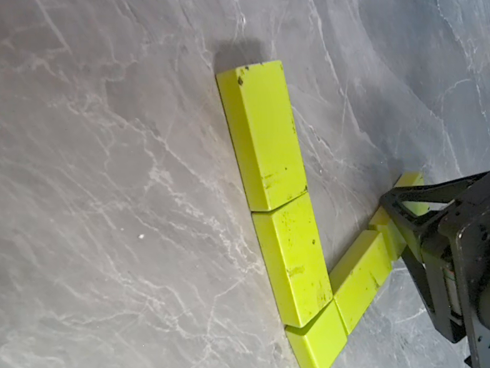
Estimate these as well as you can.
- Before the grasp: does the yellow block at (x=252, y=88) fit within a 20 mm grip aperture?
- No.
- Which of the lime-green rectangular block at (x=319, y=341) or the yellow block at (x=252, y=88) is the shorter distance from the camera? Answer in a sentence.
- The yellow block is nearer.
